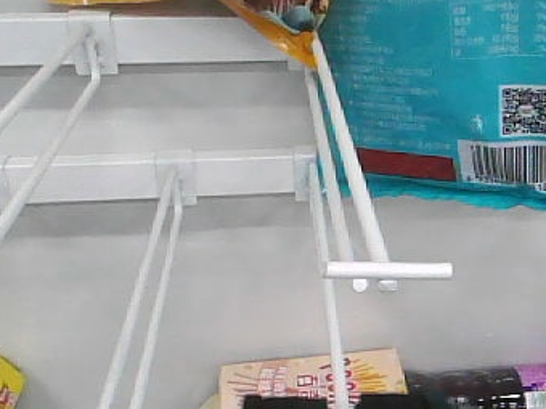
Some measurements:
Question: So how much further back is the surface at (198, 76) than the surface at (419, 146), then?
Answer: about 3.2 in

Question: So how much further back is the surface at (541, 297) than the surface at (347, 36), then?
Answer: about 8.0 in

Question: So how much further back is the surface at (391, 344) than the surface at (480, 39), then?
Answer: about 9.9 in

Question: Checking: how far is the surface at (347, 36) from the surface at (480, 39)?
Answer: about 3.1 in

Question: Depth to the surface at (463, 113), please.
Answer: about 17.2 in

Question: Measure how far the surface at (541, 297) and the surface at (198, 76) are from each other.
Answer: about 13.6 in

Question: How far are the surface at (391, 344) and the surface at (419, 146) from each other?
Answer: about 10.1 in

